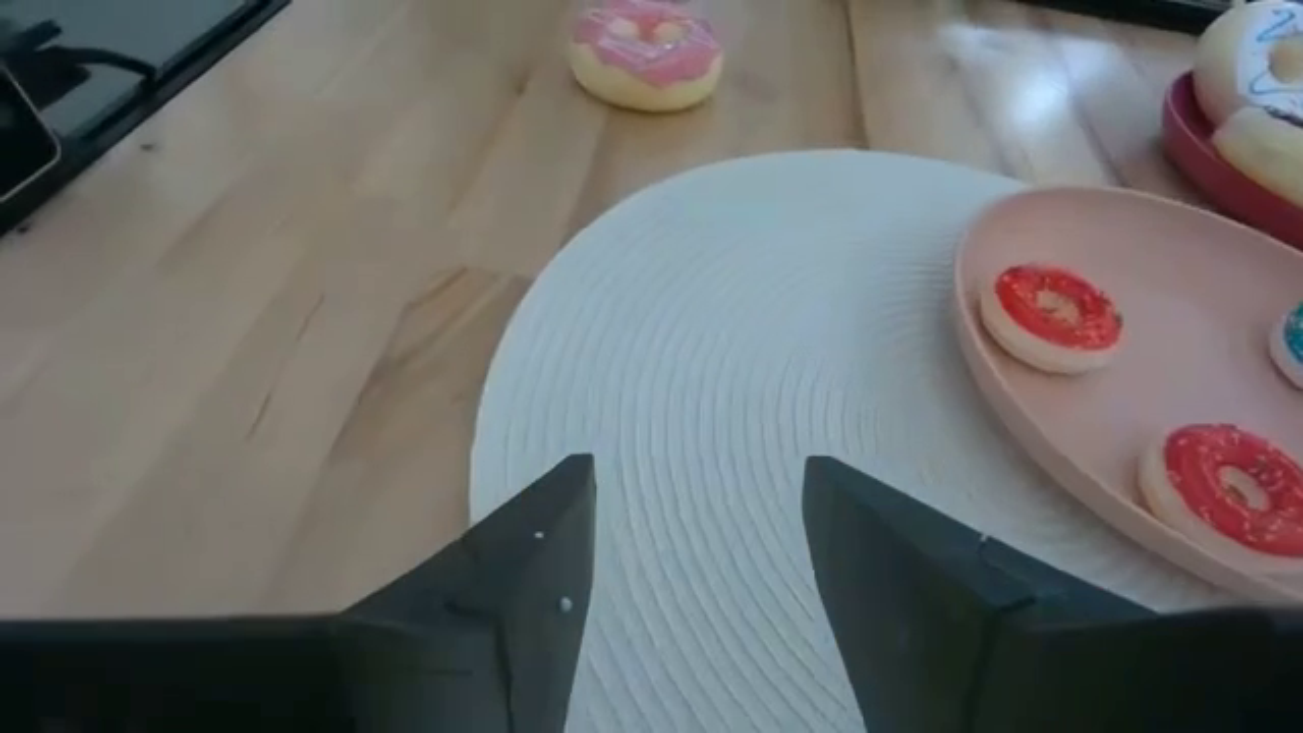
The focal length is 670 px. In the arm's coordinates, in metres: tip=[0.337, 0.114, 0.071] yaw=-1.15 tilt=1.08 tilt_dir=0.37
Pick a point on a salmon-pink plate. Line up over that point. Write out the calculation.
Salmon-pink plate: pixel (1202, 277)
Spot straight below the gripper: (654, 651)
Gap right in the picture ≈ 0.239 m
Gap up in the picture ≈ 0.164 m
Picture right, in the arm's axes = (cos(yaw), sin(yaw)) = (cos(-1.15), sin(-1.15)) = (0.408, -0.913)
Picture up, in the arm's axes = (-sin(yaw), cos(yaw)) = (0.913, 0.408)
Move = gap right × picture right + gap up × picture up = 0.239 × (0.408, -0.913) + 0.164 × (0.913, 0.408) = (0.247, -0.151) m
Target = tip + move = (0.337, 0.114) + (0.247, -0.151) = (0.584, -0.037) m
Length of the move = √(0.247² + (-0.151)²) = 0.289 m
Lined up before the move (within 0.02 m)? 0.289 ≥ 0.02, so no
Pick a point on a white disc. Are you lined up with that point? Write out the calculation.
White disc: pixel (729, 345)
Spot straight below the gripper: (654, 651)
Gap right in the picture ≈ 0.027 m
Gap up in the picture ≈ 0.109 m
Picture right, in the arm's axes = (cos(yaw), sin(yaw)) = (cos(-1.15), sin(-1.15)) = (0.408, -0.913)
Picture up, in the arm's axes = (-sin(yaw), cos(yaw)) = (0.913, 0.408)
Move = gap right × picture right + gap up × picture up = 0.027 × (0.408, -0.913) + 0.109 × (0.913, 0.408) = (0.111, 0.020) m
Target = tip + move = (0.337, 0.114) + (0.111, 0.020) = (0.448, 0.134) m
Length of the move = √(0.111² + 0.020²) = 0.113 m
Lined up (within 0.02 m)? 0.113 ≥ 0.02, so no
